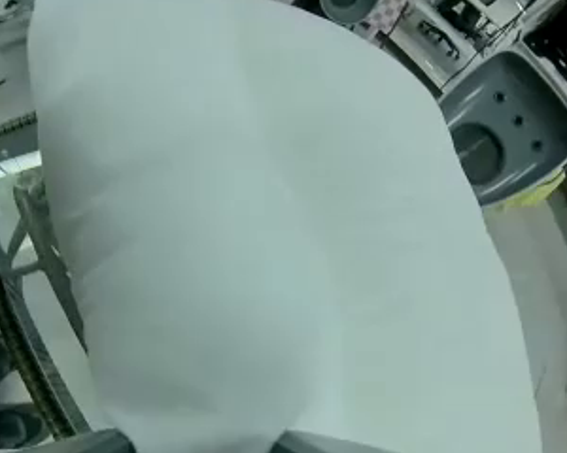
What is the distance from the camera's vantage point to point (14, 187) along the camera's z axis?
19.9cm

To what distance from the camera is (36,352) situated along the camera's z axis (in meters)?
0.15

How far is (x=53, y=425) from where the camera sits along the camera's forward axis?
128 mm

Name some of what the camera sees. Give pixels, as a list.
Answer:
- pillow (259, 185)

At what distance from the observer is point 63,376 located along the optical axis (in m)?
0.16

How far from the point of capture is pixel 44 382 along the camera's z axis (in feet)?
0.46

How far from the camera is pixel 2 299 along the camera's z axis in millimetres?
150

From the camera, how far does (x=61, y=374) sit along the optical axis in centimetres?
15.6

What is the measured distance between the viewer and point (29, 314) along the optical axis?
0.531 ft

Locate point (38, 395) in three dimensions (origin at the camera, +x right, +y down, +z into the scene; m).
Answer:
(-0.176, 0.120, 0.132)

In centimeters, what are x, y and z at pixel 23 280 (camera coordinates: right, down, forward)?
(-21.6, 3.6, 17.3)

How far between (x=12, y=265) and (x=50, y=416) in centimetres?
13.5
